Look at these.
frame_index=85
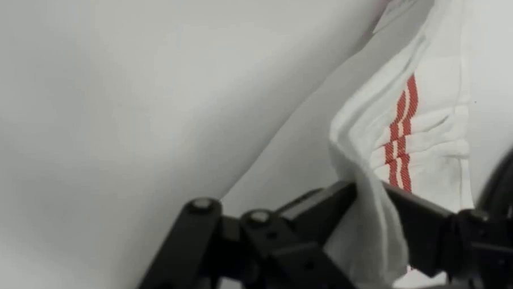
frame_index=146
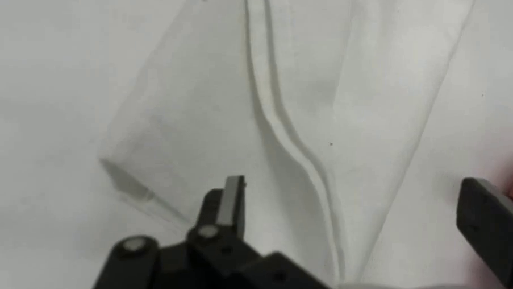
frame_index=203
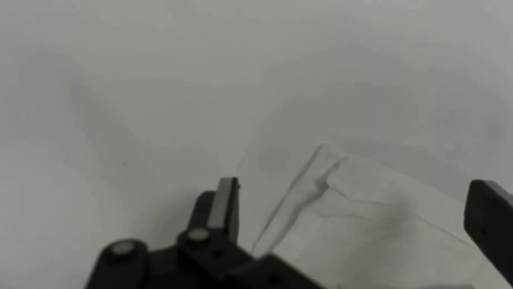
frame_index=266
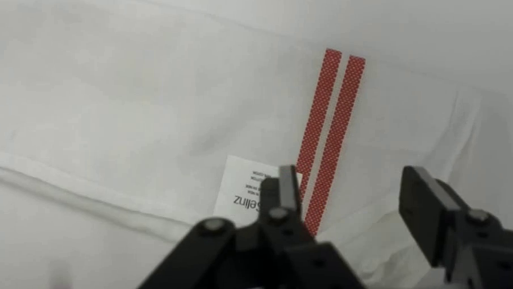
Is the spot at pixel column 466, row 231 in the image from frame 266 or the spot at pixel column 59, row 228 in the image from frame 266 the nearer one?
The spot at pixel column 466, row 231 in the image from frame 266 sits closer.
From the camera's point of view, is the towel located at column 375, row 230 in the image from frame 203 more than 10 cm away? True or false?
true
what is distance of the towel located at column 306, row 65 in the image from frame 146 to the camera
About 21.9 cm.
